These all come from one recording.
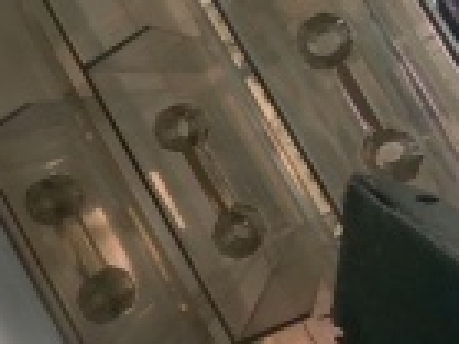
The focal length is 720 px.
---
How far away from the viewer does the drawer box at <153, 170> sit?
Roughly 6.4 inches.

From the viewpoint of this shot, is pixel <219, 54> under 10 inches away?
yes

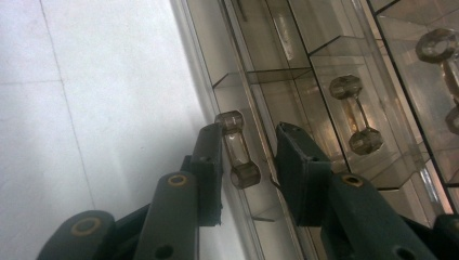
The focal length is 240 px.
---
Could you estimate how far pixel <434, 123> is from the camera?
Maybe 3.3 inches.

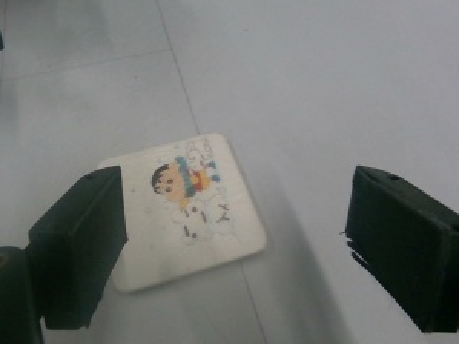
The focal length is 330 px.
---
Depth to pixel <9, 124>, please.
Maybe 6.0 inches.

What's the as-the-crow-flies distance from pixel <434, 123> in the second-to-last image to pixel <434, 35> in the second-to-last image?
That's roughly 1.2 inches.

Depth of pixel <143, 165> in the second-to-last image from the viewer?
Approximately 4.0 inches.

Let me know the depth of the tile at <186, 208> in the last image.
The camera is 5.2 inches from the tile at <186, 208> in the last image.

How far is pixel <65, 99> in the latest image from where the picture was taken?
About 6.4 inches.

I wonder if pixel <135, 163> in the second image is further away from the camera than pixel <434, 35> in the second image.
yes

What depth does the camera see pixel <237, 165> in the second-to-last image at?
About 3.7 inches.

